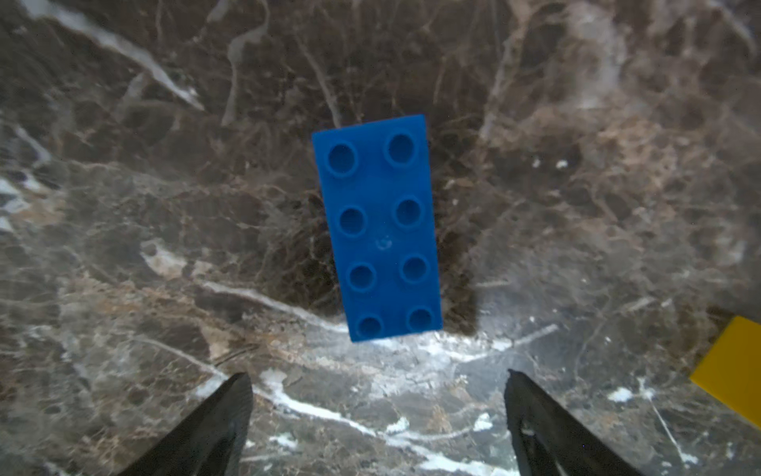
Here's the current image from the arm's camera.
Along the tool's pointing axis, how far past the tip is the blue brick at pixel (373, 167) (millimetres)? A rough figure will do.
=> 15 millimeters
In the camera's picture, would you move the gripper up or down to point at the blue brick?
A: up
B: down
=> A
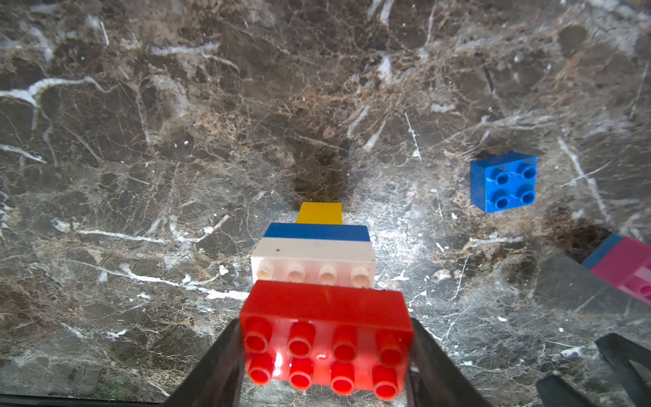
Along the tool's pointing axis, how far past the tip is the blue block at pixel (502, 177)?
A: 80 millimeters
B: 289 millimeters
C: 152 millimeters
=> A
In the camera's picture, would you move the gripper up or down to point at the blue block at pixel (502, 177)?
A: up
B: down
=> A
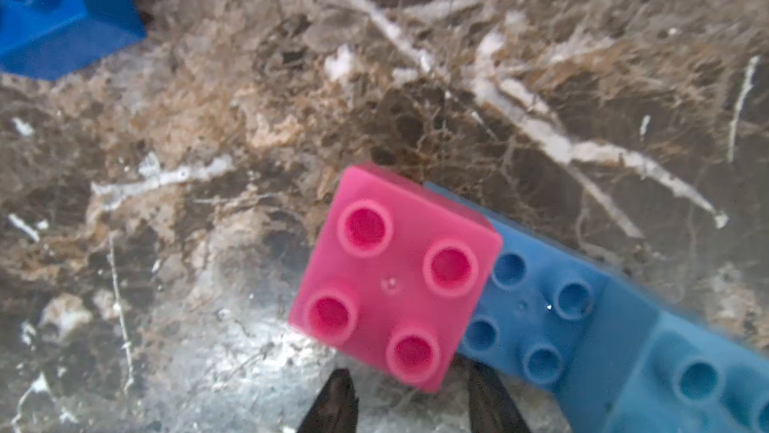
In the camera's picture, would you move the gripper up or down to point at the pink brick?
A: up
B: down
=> A
